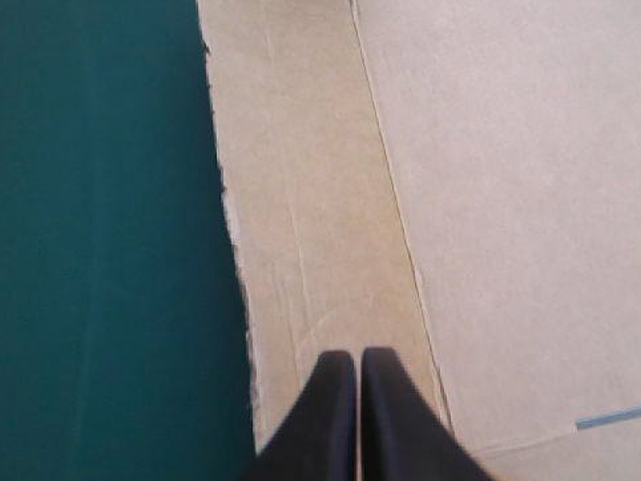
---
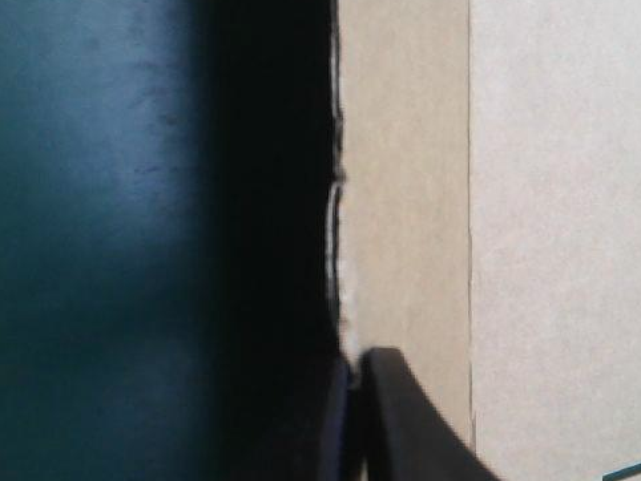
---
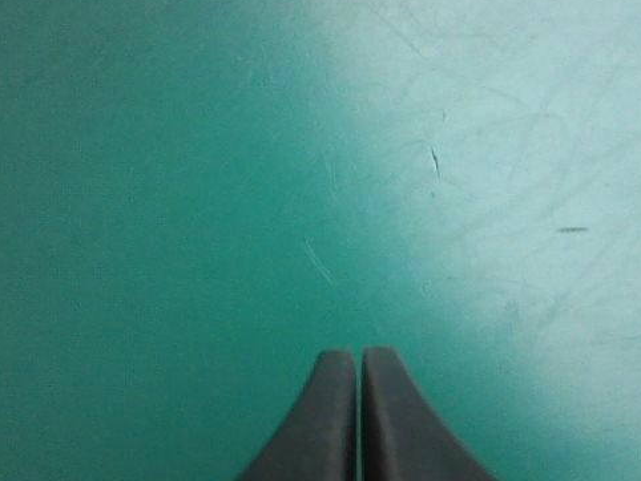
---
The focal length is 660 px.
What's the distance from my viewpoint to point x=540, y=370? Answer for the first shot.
313 mm
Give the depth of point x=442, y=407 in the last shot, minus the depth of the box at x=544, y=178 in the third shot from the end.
-120 mm
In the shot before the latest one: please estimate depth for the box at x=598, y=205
226 mm
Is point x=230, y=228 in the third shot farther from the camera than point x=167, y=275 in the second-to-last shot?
yes
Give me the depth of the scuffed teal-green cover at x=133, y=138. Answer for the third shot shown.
253 mm
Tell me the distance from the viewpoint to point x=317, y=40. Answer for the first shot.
357 mm
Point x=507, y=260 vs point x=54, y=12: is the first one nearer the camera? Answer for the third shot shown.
yes
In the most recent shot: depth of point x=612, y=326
205 mm
